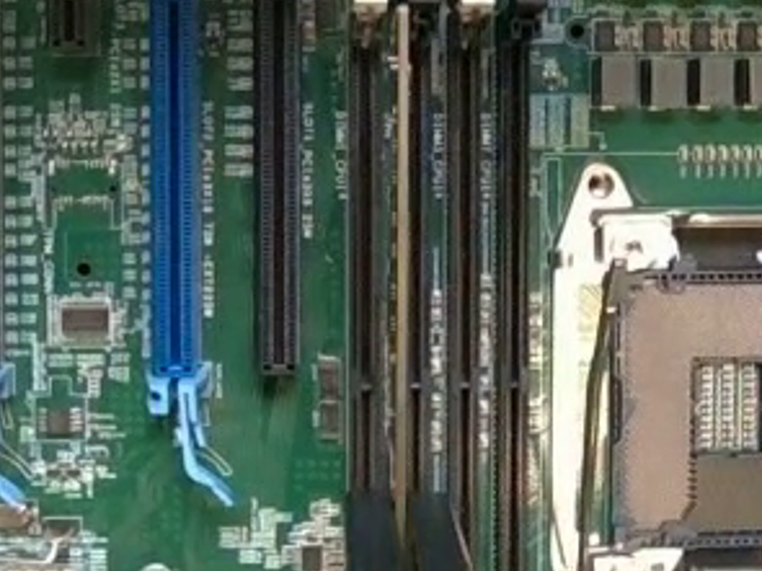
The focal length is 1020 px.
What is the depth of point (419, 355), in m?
0.212
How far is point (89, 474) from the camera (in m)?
0.210
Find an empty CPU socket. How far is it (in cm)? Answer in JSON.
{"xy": [737, 401], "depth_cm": 21.5}
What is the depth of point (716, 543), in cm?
21.4
